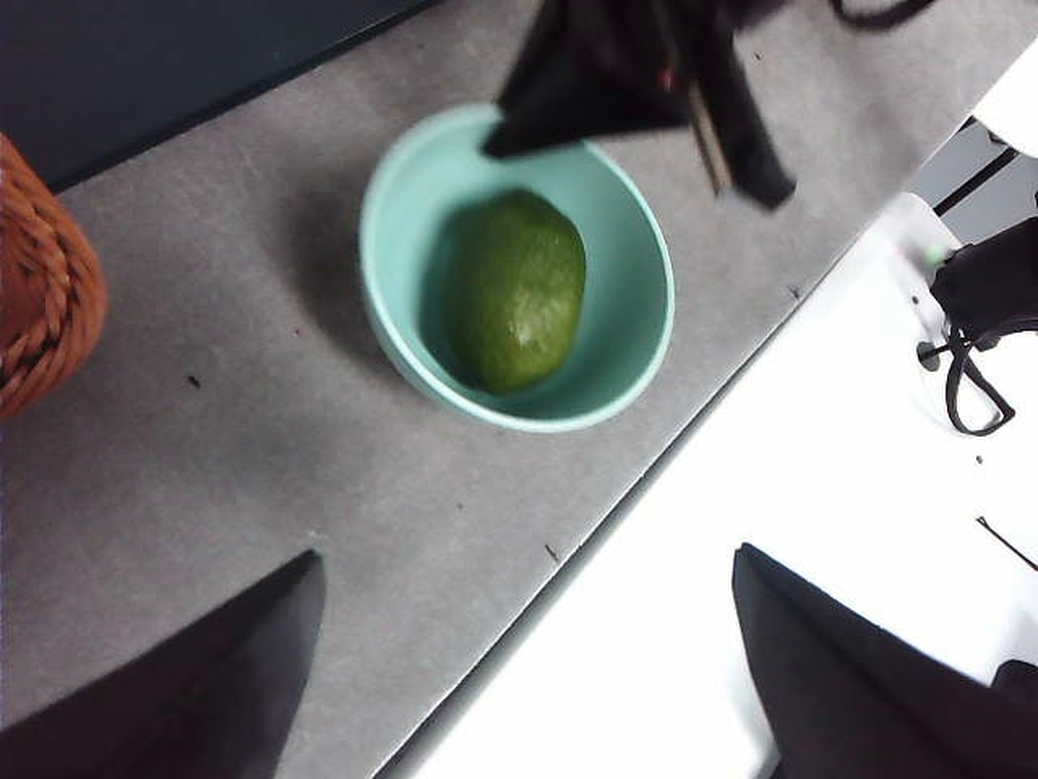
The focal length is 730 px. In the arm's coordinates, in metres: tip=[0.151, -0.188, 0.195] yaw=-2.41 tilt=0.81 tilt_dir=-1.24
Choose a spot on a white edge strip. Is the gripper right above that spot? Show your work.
White edge strip: at (649, 651)
Spot straight below the gripper: (354, 630)
Offset right in the image ≈ 0.131 m
Offset up in the image ≈ -0.006 m
Image right, in the arm's axes = (cos(yaw), sin(yaw)) = (cos(-2.41), sin(-2.41)) = (-0.744, -0.668)
Image up, in the arm's axes = (-sin(yaw), cos(yaw)) = (0.668, -0.744)
Move = offset right · image right + offset up · image up = 0.131 · (-0.744, -0.668) + (-0.006) · (0.668, -0.744) = (-0.101, -0.083) m
New position = tip + move = (0.151, -0.188) + (-0.101, -0.083) = (0.050, -0.271) m
Distance to move = √((-0.101)² + (-0.083)²) = 0.131 m
Lined up (within 0.02 m)? 0.131 ≥ 0.02, so no
